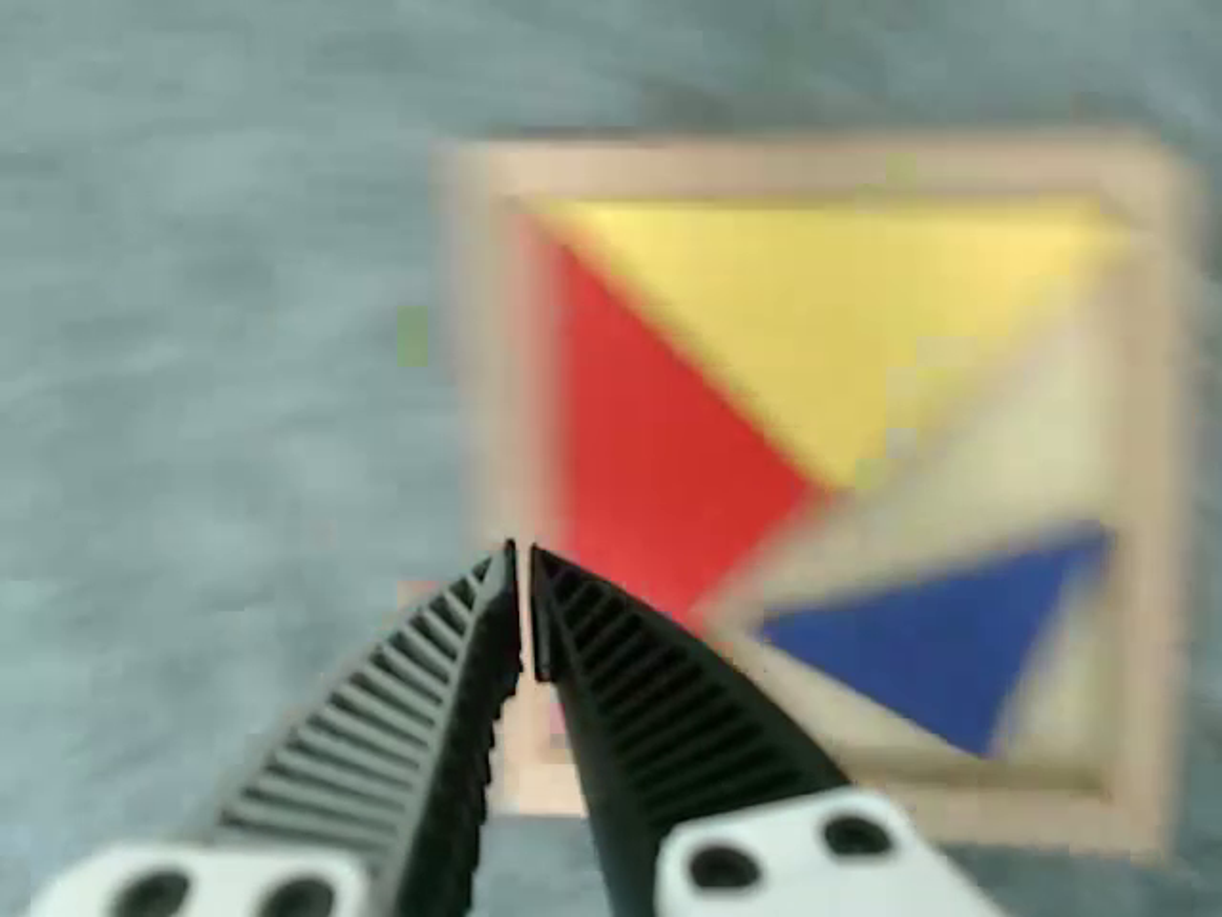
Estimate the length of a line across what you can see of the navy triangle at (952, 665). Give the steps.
True size ≈ 3.5 cm
Endpoints: (928, 576), (976, 753)
Size in pixels = √((976 - 928)² + (753 - 576)²) = 183 px
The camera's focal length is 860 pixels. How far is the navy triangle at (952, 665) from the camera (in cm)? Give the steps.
Depth = focal length · true size / size in pixels = 860 · 3.5 / 183 = 16.4 cm
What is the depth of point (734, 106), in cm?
15.8
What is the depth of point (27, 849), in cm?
17.7
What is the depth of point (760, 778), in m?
0.083
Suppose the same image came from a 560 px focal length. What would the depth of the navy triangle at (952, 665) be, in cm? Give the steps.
Depth = focal length · true size / size in pixels = 560 · 3.5 / 183 = 10.7 cm
